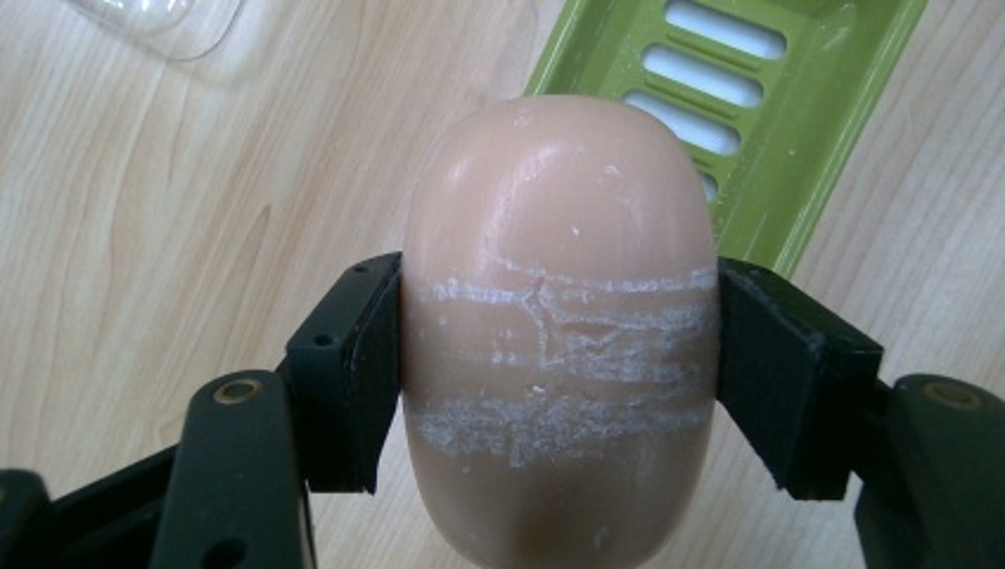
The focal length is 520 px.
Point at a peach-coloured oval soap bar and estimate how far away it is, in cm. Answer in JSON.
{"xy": [560, 292], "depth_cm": 7.4}
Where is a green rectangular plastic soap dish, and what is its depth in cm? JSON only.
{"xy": [759, 74], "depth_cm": 16.4}
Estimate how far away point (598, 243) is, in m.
0.073
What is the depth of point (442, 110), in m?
0.193
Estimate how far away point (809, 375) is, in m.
0.066
